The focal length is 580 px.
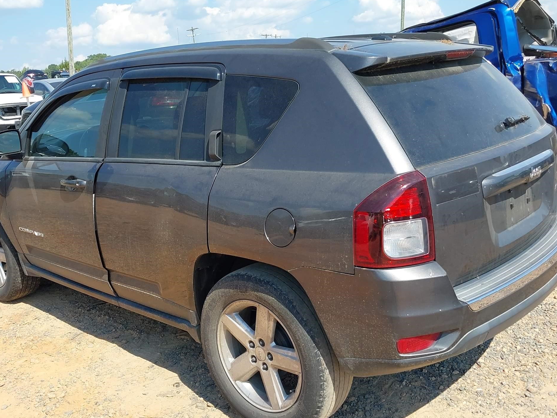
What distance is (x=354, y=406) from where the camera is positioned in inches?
122

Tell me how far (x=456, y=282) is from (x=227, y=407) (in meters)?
1.46

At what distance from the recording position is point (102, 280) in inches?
143

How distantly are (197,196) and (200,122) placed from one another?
417 millimetres

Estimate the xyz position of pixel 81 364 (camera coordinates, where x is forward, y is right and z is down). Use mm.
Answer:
(3662, -1265, 999)

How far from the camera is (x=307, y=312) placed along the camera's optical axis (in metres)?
2.55

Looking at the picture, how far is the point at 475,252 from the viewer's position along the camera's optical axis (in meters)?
2.52

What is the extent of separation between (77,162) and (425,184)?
2302mm

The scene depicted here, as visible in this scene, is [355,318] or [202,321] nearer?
[355,318]

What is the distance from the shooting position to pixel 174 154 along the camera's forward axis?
10.2 ft

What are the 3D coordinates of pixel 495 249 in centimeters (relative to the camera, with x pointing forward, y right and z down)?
(263, 97, 18)

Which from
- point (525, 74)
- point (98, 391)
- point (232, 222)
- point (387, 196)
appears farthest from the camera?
point (525, 74)

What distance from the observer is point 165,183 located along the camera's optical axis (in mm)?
3038

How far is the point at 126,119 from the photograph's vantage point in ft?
11.2

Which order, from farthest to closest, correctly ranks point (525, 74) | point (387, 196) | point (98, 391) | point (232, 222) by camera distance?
point (525, 74) > point (98, 391) > point (232, 222) > point (387, 196)

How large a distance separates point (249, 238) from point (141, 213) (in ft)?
2.68

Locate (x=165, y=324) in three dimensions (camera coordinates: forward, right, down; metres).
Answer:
(4.13, -0.82, 0.83)

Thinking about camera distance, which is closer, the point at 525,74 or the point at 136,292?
the point at 136,292

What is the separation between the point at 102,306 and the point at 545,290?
10.5ft

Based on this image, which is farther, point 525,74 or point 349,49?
point 525,74

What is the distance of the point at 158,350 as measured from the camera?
12.4 ft

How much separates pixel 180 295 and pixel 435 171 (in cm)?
152

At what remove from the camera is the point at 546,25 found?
8.33 metres
